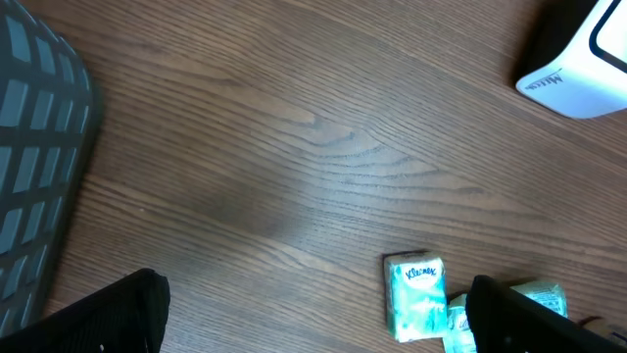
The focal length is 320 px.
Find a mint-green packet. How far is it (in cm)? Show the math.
Location: (414, 270)
Edges: (386, 298), (445, 295)
Apparent span = √((445 - 386)² + (298 - 295)²) = 59 px
True span ≈ 5.4 cm
Depth = focal length × true span / apparent span = 320 × 5.4 / 59 = 29.3 cm
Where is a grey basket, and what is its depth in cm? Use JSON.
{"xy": [51, 114], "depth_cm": 18.6}
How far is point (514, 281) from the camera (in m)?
0.34
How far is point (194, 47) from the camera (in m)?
0.28
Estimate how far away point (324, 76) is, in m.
0.30
